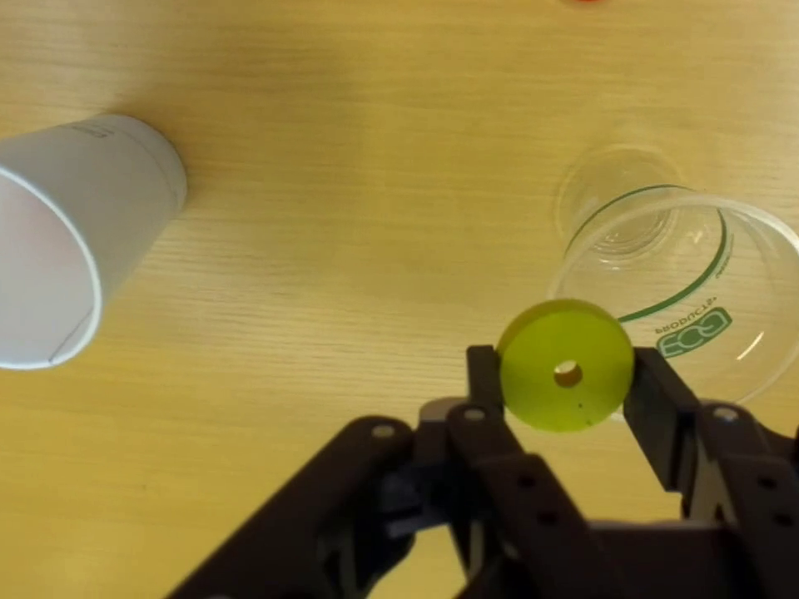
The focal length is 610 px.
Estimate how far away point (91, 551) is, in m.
0.479
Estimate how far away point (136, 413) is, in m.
0.400
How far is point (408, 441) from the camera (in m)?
0.118
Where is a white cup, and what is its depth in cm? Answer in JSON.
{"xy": [8, 281], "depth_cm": 26.9}
